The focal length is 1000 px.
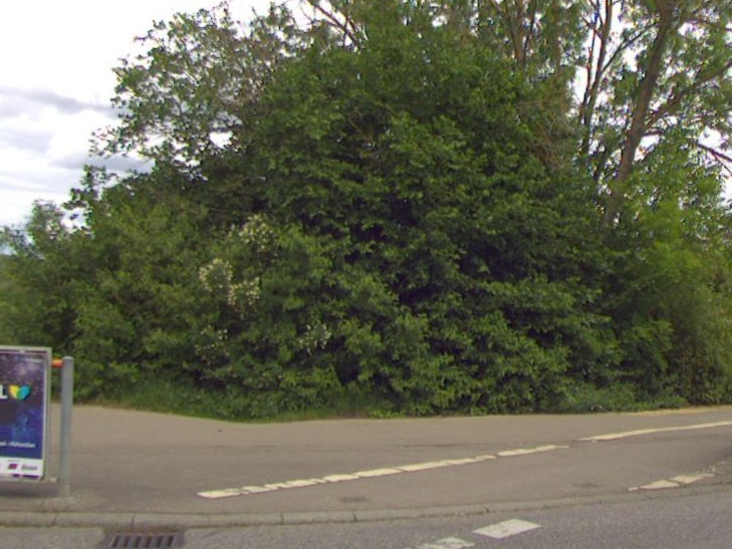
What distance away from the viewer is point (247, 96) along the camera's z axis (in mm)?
14084

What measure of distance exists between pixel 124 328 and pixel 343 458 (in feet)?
19.1

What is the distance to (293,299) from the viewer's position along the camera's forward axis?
12.9 m

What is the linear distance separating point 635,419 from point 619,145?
26.4 feet

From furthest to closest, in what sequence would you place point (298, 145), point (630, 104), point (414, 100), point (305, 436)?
point (630, 104) → point (414, 100) → point (298, 145) → point (305, 436)

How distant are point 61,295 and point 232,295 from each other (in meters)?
2.92

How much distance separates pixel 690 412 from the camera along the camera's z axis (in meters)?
14.6

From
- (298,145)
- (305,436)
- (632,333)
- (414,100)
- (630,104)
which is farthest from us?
(630,104)

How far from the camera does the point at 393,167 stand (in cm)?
1351

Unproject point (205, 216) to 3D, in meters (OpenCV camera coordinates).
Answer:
(-2.39, -0.83, 14.96)

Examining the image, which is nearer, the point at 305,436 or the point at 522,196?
the point at 305,436

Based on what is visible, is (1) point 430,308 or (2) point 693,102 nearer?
(1) point 430,308

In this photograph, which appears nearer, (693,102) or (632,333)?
(632,333)

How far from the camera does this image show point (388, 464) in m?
8.84

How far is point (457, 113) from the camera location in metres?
15.1

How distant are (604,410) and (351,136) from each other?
5.36 metres

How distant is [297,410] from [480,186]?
3.79m

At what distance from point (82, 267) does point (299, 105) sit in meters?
4.63

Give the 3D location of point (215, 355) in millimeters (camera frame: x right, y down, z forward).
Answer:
(-2023, 1061, 13500)

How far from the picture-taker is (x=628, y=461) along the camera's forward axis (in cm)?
910

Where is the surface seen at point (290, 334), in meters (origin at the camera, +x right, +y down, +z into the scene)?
(-1.01, 0.78, 13.40)

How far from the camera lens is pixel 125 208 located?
1413cm

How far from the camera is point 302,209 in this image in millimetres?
15010
